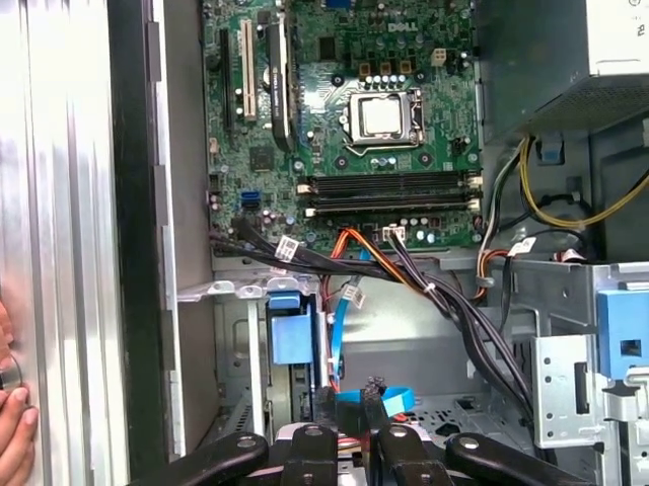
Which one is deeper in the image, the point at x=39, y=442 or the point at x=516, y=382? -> The point at x=39, y=442
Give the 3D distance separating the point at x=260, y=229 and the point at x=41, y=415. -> ~28.1 centimeters
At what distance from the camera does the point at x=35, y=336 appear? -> ~38.1 centimeters
